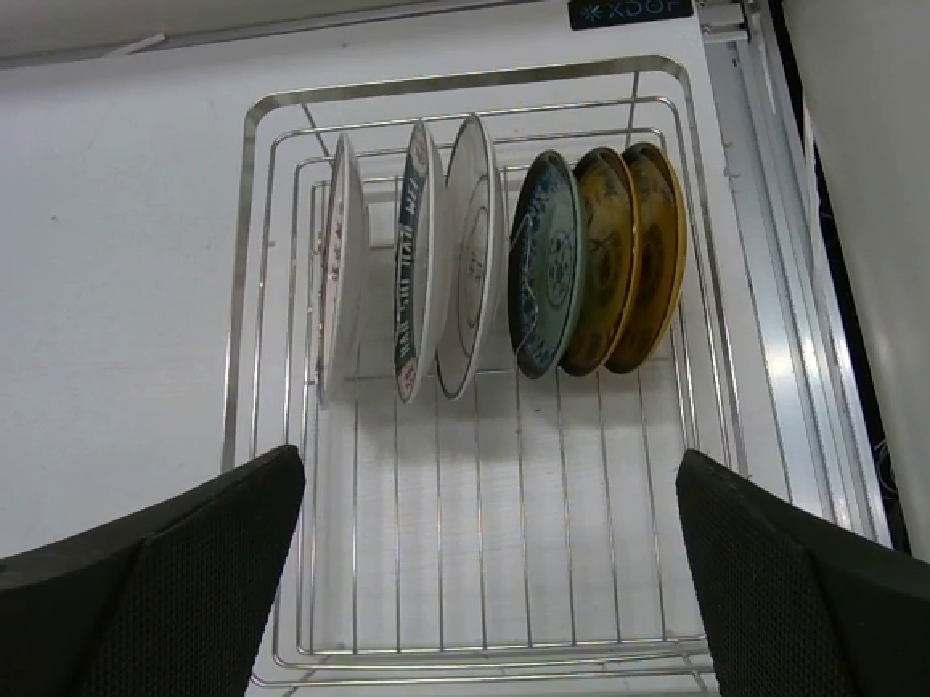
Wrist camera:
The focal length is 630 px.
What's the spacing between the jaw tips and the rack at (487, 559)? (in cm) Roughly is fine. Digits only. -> 33
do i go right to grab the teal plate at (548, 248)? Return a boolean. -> true
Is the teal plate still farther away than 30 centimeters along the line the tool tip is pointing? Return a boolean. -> false
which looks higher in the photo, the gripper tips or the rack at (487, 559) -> the gripper tips
